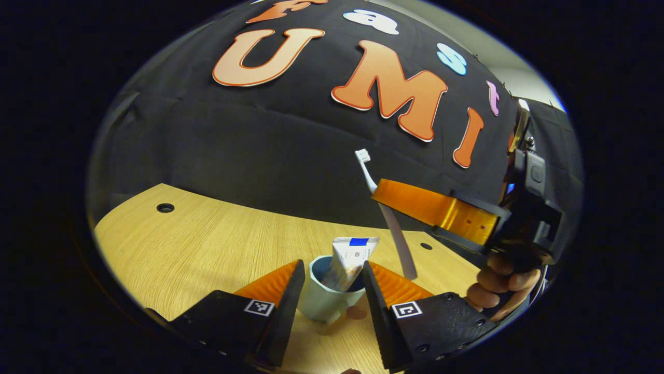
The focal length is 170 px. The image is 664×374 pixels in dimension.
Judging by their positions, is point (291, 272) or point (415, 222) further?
point (415, 222)

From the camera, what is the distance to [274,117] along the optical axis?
389mm

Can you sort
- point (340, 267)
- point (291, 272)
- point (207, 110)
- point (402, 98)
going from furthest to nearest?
point (402, 98) → point (207, 110) → point (340, 267) → point (291, 272)

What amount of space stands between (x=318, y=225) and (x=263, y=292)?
0.440m

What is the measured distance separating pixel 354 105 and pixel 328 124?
0.326 feet

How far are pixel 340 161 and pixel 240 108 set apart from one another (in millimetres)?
342

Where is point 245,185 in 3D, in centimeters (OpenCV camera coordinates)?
(-26.2, -2.0, 45.2)

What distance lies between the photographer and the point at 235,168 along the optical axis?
16.70 inches

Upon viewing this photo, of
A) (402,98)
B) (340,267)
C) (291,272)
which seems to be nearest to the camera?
(291,272)

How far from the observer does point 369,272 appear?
0.124 meters

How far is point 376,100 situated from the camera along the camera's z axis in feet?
1.347

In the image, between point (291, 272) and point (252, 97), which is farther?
point (252, 97)

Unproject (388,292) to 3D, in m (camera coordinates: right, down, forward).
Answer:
(0.038, 0.078, 0.088)

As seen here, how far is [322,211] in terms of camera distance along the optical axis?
1.754 ft

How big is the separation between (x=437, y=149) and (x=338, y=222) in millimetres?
477

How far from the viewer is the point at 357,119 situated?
1.409ft

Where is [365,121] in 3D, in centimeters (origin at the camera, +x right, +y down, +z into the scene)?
(9.7, -23.0, 43.5)

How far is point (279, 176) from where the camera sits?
46.1 centimetres

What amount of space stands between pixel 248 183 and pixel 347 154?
310 mm

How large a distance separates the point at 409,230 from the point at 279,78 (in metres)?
0.818

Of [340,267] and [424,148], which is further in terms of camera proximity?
[424,148]

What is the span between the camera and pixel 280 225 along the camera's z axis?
1.497 feet

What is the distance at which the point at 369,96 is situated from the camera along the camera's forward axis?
0.401 metres
